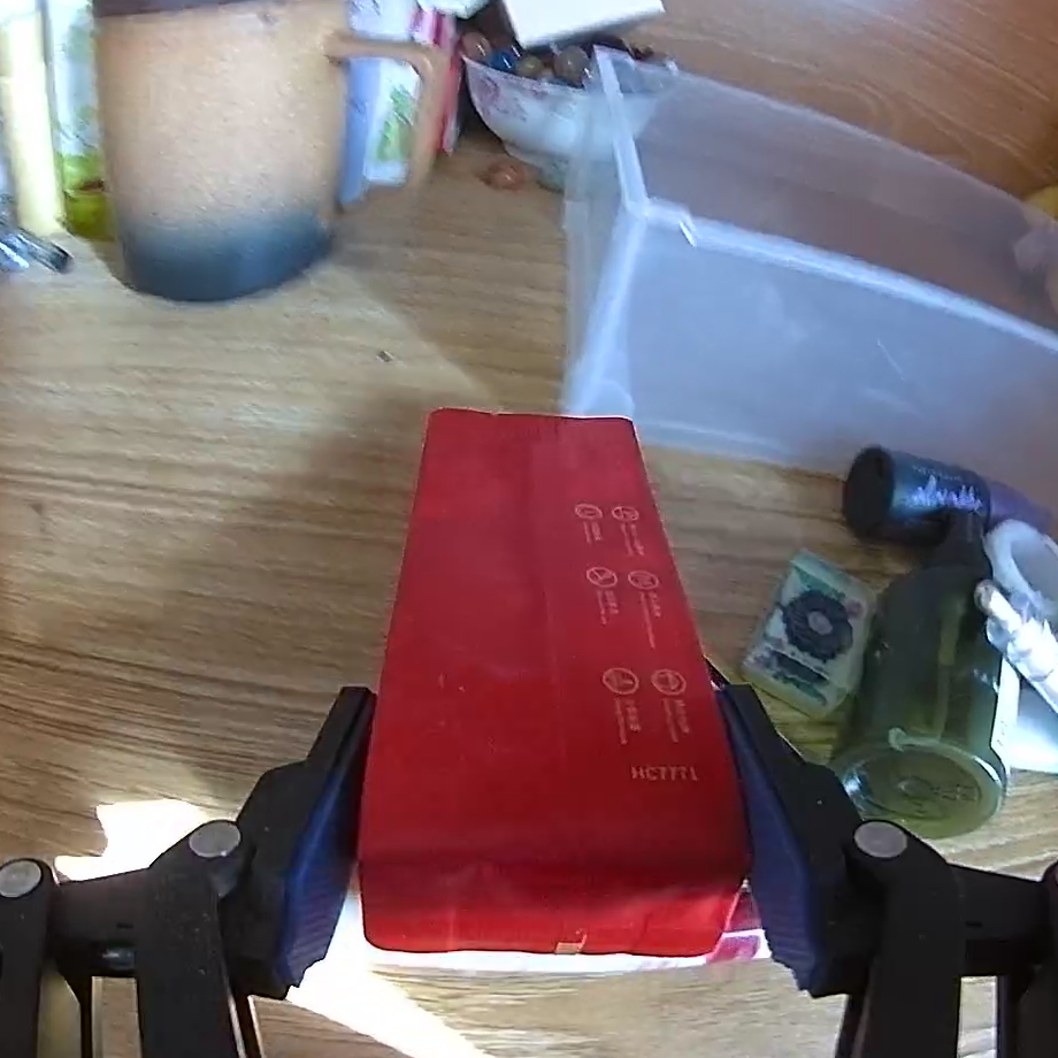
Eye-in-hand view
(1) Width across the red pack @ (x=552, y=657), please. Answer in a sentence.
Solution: The estimated width of the red pack @ (x=552, y=657) is 5.1 cm.
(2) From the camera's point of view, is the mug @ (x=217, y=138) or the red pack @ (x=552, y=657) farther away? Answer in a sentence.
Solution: Measured from the camera, the farther of the red pack @ (x=552, y=657) and the mug @ (x=217, y=138) is the mug.
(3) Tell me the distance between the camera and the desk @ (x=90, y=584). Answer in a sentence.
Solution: The distance between the camera and the desk @ (x=90, y=584) comes out to 14.5 cm.
